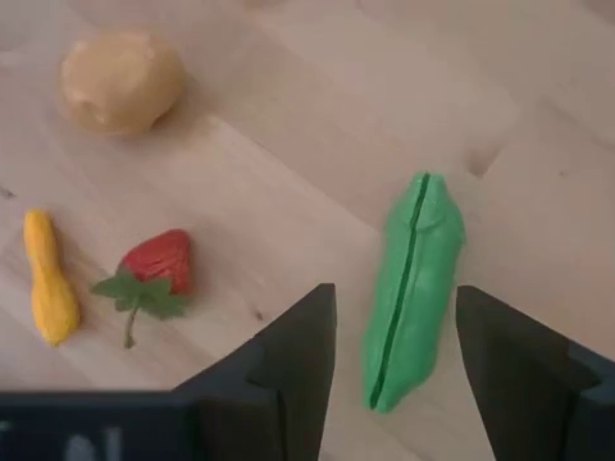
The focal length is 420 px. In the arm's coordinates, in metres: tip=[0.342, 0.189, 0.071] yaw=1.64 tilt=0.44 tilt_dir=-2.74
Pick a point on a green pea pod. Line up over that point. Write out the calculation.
Green pea pod: pixel (411, 288)
Going straight down, the gripper lands at: (412, 280)
Gap right in the picture: about 0.000 m
Gap up in the picture: about -0.003 m
Picture right, in the arm's axes = (cos(yaw), sin(yaw)) = (cos(1.64), sin(1.64)) = (-0.069, 0.998)
Picture up, in the arm's axes = (-sin(yaw), cos(yaw)) = (-0.998, -0.069)
Move = gap right * picture right + gap up * picture up = 0.000 * (-0.069, 0.998) + (-0.003) * (-0.998, -0.069) = (0.003, 0.000) m
Goal = tip + move = (0.342, 0.189) + (0.003, 0.000) = (0.345, 0.189) m
Length of the move = sqrt(0.003^2 + 0.000^2) = 0.003 m
Lined up before moving (within 0.02 m)? 0.003 < 0.02, so yes
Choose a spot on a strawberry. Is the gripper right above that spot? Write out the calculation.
Strawberry: pixel (160, 266)
Going straight down, the gripper lands at: (412, 280)
Gap right in the picture: about -0.112 m
Gap up in the picture: about 0.005 m
Picture right, in the arm's axes = (cos(yaw), sin(yaw)) = (cos(1.64), sin(1.64)) = (-0.069, 0.998)
Picture up, in the arm's axes = (-sin(yaw), cos(yaw)) = (-0.998, -0.069)
Move = gap right * picture right + gap up * picture up = -0.112 * (-0.069, 0.998) + 0.005 * (-0.998, -0.069) = (0.003, -0.112) m
Goal = tip + move = (0.342, 0.189) + (0.003, -0.112) = (0.345, 0.077) m
Length of the move = sqrt(0.003^2 + (-0.112)^2) = 0.112 m
Lined up (within 0.02 m)? 0.112 >= 0.02, so no
